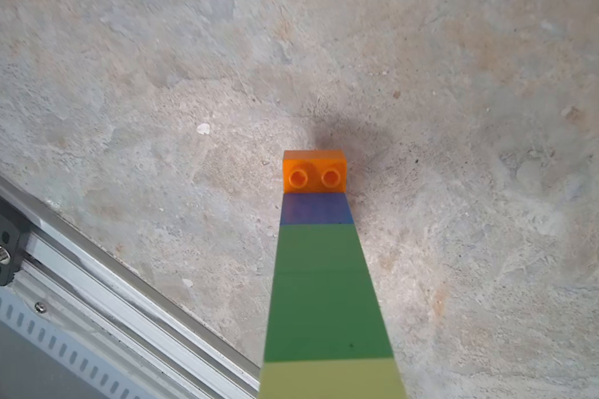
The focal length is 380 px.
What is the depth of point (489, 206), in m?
0.217
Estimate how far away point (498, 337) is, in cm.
24.8
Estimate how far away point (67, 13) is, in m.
0.228
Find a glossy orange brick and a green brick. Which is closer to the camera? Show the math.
Glossy orange brick: at (315, 169), depth ≈ 18.5 cm
Green brick: at (326, 323), depth ≈ 10.1 cm
Comparison: 10.1 < 18.5
Closer: green brick
